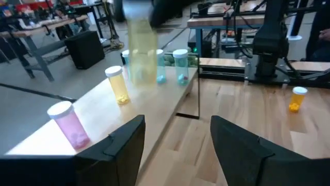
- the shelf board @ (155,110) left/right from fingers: Left 2.7 cm
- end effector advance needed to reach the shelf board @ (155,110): 14.2 cm
